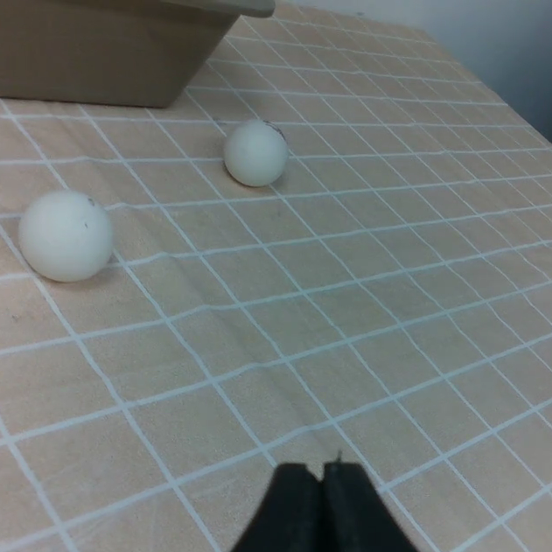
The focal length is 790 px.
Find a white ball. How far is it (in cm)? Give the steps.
Pixel: (66, 224)
Edges: (18, 236), (112, 236)
Size in pixels = 112 - 18 = 94 px
Physical size ≈ 3.8 cm
Distance from the camera = focal length · physical size / size in pixels = 790 · 3.8 / 94 = 31.9 cm
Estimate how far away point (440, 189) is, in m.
0.62
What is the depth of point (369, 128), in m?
0.65
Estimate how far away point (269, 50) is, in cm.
66.4
